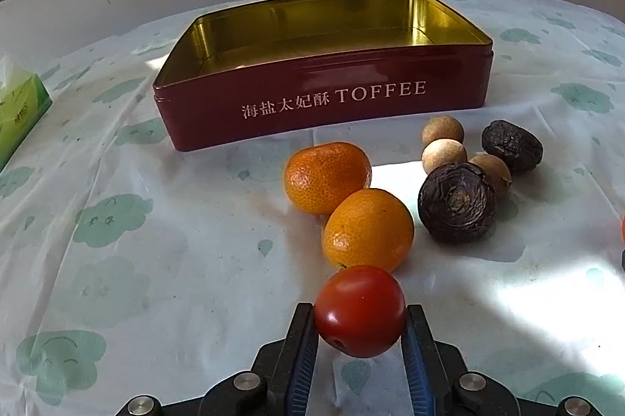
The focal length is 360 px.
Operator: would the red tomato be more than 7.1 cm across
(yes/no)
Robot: no
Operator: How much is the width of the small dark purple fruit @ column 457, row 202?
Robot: approximately 3.7 cm
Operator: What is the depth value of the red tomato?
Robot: approximately 10.6 cm
